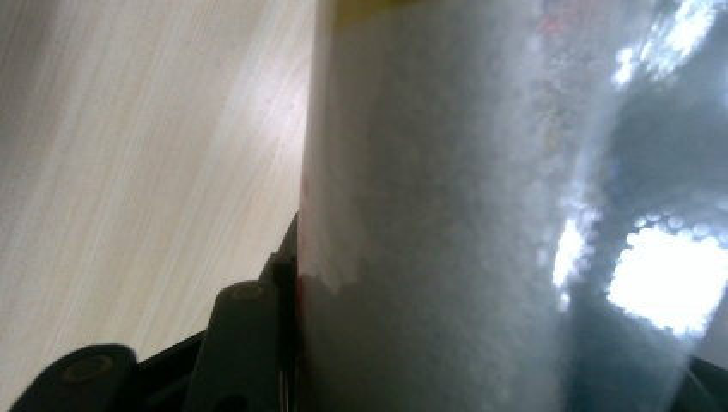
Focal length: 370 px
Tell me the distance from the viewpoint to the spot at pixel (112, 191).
about 0.183 metres

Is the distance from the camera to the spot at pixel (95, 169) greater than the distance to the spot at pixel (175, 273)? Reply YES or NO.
NO

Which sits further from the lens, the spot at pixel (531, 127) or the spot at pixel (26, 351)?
the spot at pixel (26, 351)

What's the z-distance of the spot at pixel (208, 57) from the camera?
about 0.199 metres

